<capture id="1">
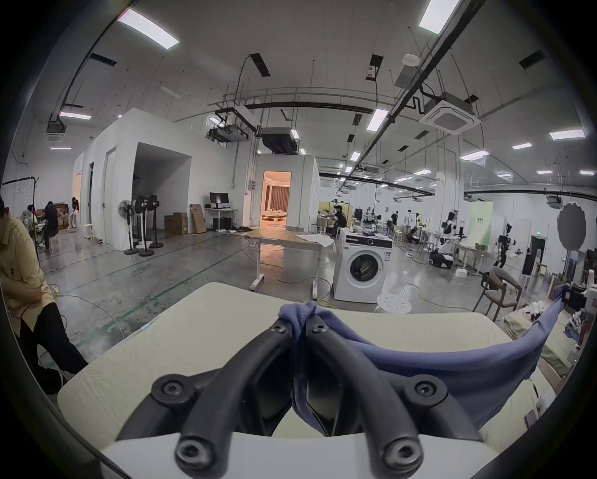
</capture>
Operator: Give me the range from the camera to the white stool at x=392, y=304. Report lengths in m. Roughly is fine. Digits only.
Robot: 1.2
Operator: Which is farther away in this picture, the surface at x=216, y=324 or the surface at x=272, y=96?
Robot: surface at x=272, y=96
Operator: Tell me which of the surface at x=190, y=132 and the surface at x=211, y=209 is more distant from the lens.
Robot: surface at x=211, y=209
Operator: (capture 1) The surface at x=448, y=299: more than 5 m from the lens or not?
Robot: No
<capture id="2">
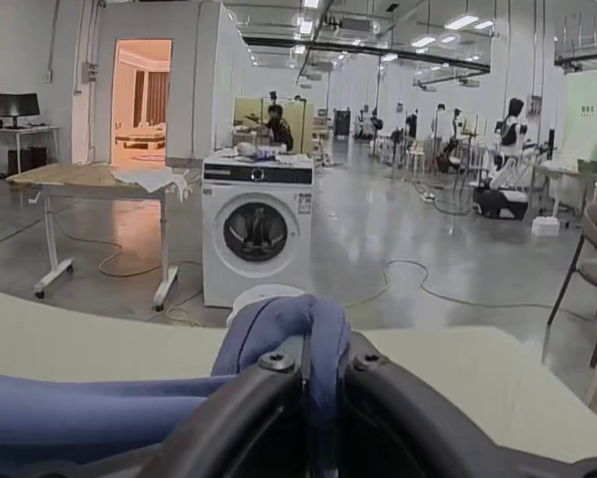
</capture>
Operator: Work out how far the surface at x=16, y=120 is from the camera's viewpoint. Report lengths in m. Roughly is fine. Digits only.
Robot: 4.6
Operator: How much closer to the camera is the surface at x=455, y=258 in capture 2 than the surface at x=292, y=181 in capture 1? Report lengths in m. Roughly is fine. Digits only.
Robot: 3.5
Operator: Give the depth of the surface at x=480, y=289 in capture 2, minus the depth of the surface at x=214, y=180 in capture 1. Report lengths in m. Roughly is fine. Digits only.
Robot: -2.9
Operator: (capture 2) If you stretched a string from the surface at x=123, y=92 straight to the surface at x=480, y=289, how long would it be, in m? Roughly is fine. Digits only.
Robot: 6.9
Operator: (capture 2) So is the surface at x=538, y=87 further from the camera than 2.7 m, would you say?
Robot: Yes
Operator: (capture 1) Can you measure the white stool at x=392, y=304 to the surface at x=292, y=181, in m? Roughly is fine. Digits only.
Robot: 6.1
